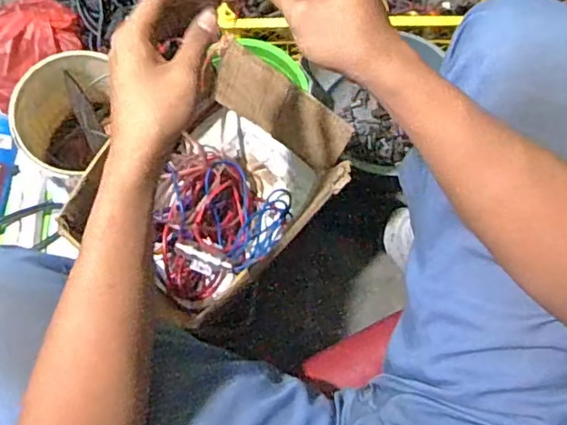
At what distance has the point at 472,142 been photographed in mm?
395

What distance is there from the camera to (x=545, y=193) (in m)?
0.383

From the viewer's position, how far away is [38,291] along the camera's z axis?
0.469 metres

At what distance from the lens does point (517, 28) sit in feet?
1.450

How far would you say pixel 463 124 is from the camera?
0.396 metres

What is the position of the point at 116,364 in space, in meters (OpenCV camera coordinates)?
(-0.119, 0.108, 0.402)

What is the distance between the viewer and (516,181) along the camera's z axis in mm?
389

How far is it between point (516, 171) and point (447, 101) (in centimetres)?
6.8

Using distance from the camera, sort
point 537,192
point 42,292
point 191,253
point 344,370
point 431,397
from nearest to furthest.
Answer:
point 537,192 → point 42,292 → point 431,397 → point 344,370 → point 191,253

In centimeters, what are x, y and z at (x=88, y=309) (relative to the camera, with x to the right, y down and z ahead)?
(-13.9, 6.9, 40.4)

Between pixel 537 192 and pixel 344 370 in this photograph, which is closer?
pixel 537 192

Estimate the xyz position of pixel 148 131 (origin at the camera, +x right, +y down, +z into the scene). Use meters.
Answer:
(-0.097, -0.058, 0.404)

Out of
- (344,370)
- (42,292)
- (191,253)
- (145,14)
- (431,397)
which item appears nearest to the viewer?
(145,14)

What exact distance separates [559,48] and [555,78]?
23 mm

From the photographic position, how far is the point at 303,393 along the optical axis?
0.553 m

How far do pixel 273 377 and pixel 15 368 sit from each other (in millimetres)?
244

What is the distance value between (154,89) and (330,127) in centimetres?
30.1

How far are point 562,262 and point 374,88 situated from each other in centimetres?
17.8

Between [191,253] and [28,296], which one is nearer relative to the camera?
[28,296]

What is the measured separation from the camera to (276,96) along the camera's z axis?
2.256 ft

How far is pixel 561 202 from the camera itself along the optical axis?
381mm

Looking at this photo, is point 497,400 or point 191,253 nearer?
point 497,400

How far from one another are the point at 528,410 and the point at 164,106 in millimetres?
396
